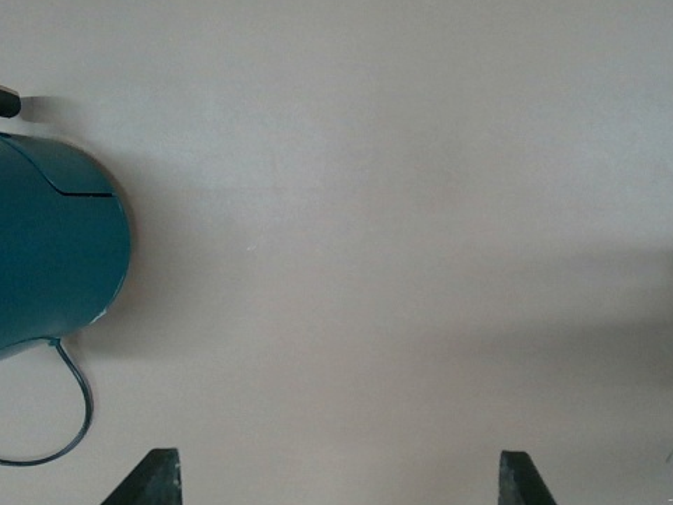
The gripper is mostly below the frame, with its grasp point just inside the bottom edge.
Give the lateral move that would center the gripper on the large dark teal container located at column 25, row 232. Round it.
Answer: left by 27 centimeters
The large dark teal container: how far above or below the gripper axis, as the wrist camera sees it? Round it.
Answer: up by 8 centimeters
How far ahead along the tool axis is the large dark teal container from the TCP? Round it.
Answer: about 28 centimeters
